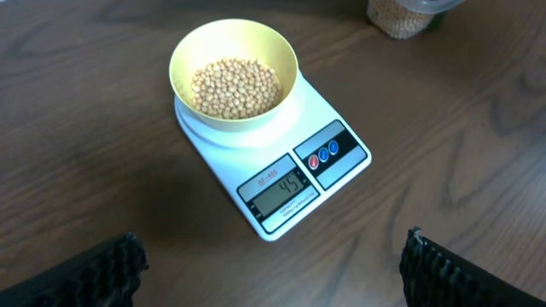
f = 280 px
Is the gripper pointing at the display at [287, 187] tightly enough, meaning within 4 cm? -> No.
Does the pale-yellow bowl at [241, 38] appear on the left or right relative to the tool tip? -> Left.
Gripper vs the pale-yellow bowl at [241, 38] in the camera picture: move up or move down to point straight at it? -> Up.
How far must the arm move sideways so the gripper is aligned with the white scale at [283, 165]? A rough figure will do. -> Right by 1 cm.
Quick one: depth of the display at [287, 187]? A rough figure will do. -> 28 cm.
